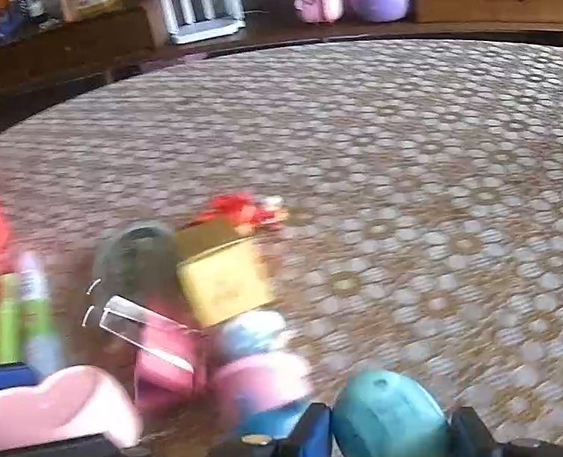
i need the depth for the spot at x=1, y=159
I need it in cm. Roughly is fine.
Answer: Approximately 54 centimeters.
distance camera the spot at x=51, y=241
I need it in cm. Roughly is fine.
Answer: Approximately 38 centimeters.
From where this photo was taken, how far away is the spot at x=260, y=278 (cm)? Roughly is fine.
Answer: Approximately 24 centimeters.
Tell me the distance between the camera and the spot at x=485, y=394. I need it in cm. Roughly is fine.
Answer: Approximately 21 centimeters.
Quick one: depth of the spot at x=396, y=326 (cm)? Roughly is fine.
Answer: Approximately 25 centimeters.
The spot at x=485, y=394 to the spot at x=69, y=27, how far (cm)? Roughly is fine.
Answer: Approximately 196 centimeters.
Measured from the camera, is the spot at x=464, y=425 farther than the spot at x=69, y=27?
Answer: No.
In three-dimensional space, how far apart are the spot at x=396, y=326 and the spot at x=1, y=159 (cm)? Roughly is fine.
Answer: Approximately 48 centimeters.
